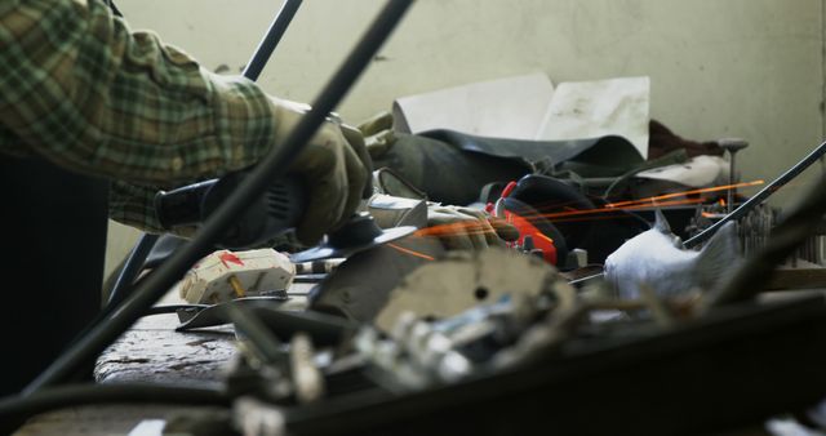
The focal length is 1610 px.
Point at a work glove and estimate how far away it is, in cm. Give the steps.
Pixel: (325, 170)
Endpoints: (307, 106), (337, 227)
Apparent span = sqrt((337 - 307)**2 + (227 - 106)**2) = 125 px
Physical span ~ 13.2 cm
Distance = focal length * physical span / apparent span = 1610 * 13.2 / 125 = 170.0 cm
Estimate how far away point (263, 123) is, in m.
1.66
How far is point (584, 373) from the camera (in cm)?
108.3
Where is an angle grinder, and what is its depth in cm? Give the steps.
Pixel: (269, 218)
Endpoints: (155, 198), (413, 231)
Apparent span = sqrt((413 - 155)**2 + (231 - 198)**2) = 260 px
Physical span ~ 27.5 cm
Distance = focal length * physical span / apparent span = 1610 * 27.5 / 260 = 170.3 cm
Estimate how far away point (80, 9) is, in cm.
152.4
